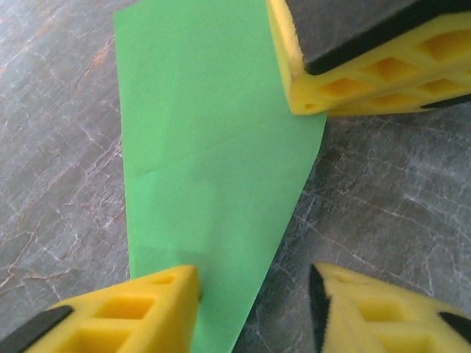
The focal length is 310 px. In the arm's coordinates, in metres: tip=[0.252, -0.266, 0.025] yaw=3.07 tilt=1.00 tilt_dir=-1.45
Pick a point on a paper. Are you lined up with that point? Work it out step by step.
Paper: pixel (210, 158)
Where the gripper would land, going straight down: (257, 284)
Offset right in the picture ~ -0.014 m
Offset up in the picture ~ 0.045 m
Picture right, in the arm's axes = (cos(yaw), sin(yaw)) = (cos(3.07), sin(3.07)) = (-0.997, 0.072)
Picture up, in the arm's axes = (-sin(yaw), cos(yaw)) = (-0.072, -0.997)
Move = offset right * picture right + offset up * picture up = -0.014 * (-0.997, 0.072) + 0.045 * (-0.072, -0.997) = (0.011, -0.046) m
Goal = tip + move = (0.252, -0.266) + (0.011, -0.046) = (0.263, -0.312) m
Distance to move = sqrt(0.011**2 + (-0.046)**2) = 0.047 m
Lined up (within 0.02 m)? 0.047 >= 0.02, so no
